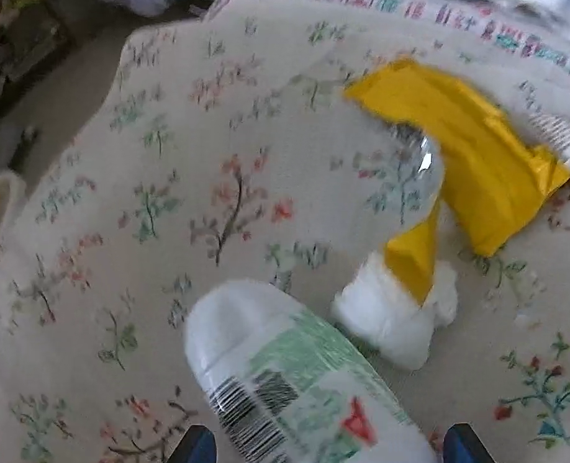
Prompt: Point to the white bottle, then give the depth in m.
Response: (313, 429), 0.092 m

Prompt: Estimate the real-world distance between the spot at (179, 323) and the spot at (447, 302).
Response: 0.107 m.

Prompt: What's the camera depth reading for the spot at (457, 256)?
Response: 0.141 m.

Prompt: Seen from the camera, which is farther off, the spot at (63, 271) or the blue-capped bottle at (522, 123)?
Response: Not in frame.

